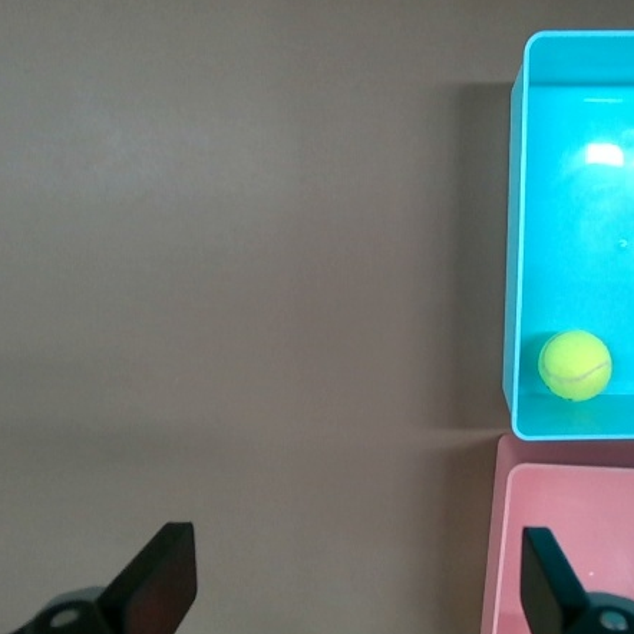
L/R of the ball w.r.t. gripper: right
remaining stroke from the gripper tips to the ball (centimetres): 31.8
